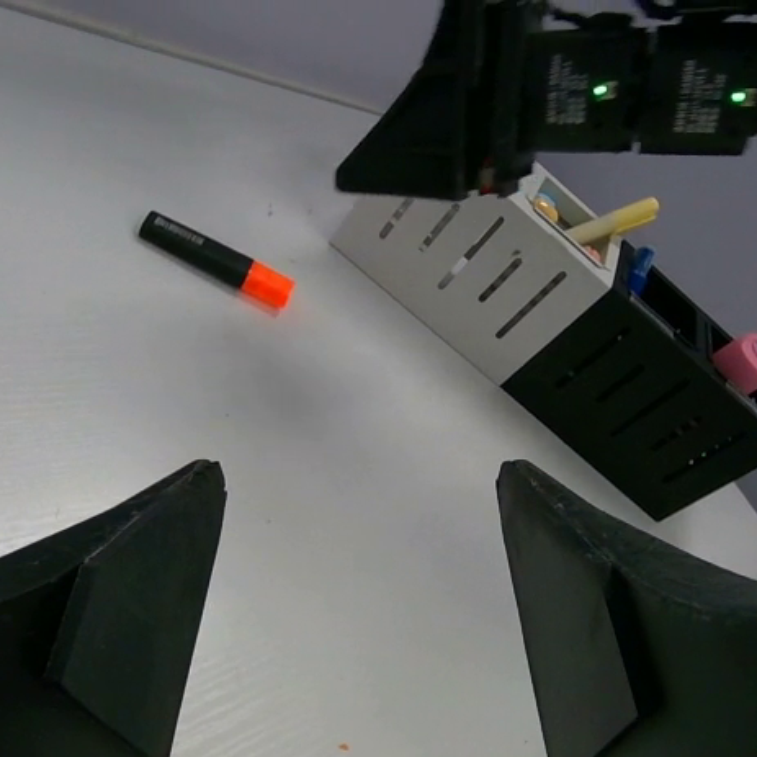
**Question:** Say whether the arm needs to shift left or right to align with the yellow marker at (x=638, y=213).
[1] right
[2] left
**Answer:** 1

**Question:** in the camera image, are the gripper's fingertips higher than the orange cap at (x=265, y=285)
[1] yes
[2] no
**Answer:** 2

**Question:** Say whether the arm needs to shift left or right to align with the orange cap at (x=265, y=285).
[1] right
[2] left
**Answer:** 2

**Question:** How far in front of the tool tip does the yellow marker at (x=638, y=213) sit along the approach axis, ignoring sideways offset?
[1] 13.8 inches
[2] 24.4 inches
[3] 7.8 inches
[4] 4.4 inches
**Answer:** 1

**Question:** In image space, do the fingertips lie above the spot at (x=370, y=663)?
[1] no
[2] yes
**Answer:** 2

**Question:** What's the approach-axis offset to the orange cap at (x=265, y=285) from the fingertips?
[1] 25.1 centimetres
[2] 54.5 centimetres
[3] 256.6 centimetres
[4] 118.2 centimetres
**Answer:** 1

